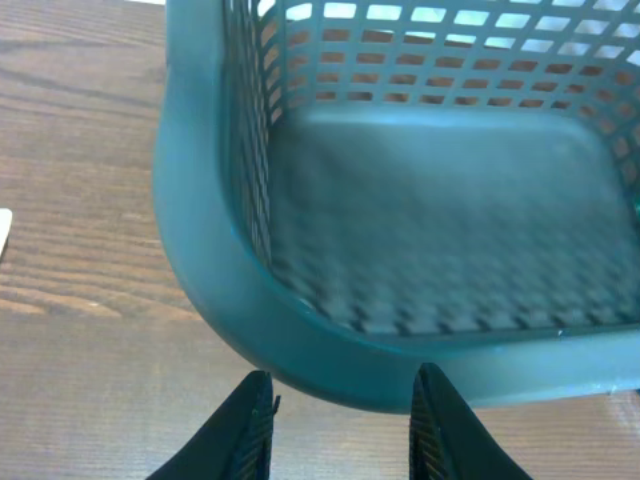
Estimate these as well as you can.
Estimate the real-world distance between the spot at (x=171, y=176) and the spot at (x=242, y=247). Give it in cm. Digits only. 2.7
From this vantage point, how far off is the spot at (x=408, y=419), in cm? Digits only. 36.8
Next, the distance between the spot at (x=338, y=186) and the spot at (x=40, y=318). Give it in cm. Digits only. 27.4
